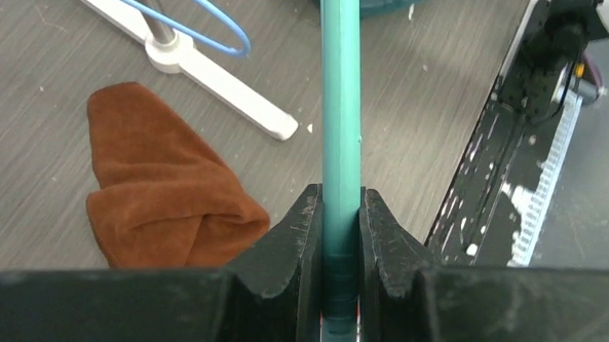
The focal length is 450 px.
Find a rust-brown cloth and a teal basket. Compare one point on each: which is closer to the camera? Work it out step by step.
Rust-brown cloth: at (176, 216), depth ~ 45.0 cm
Teal basket: at (393, 0), depth ~ 54.6 cm
Comparison: 45.0 < 54.6
Closer: rust-brown cloth
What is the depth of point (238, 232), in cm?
48.4
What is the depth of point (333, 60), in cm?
12.2
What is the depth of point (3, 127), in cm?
50.1
